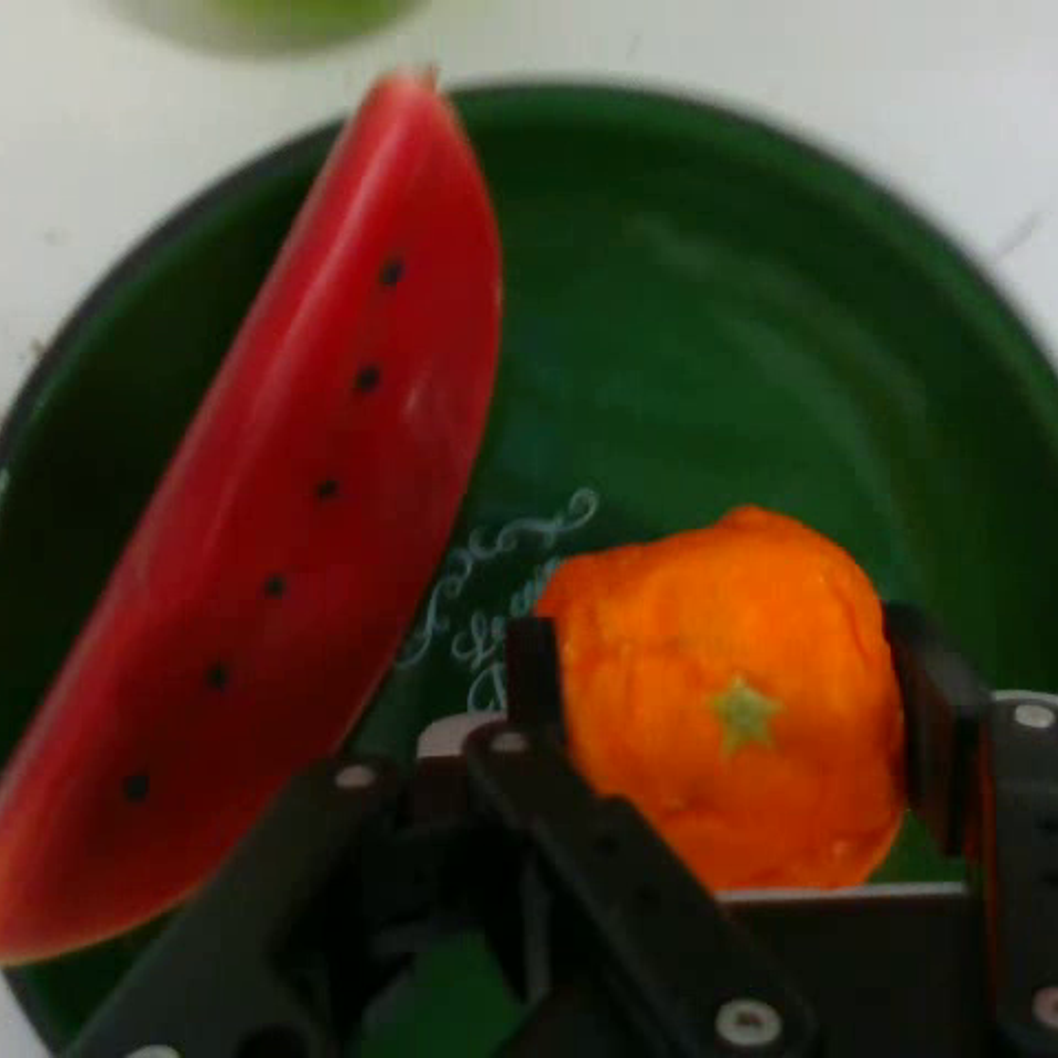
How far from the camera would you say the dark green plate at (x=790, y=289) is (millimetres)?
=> roughly 255mm
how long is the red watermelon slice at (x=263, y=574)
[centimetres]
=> roughly 14.0cm
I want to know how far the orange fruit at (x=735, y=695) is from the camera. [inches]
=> roughly 6.7in
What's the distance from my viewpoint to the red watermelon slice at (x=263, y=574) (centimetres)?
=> roughly 21.2cm
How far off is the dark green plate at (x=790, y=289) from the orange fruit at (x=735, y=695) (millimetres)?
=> roughly 111mm
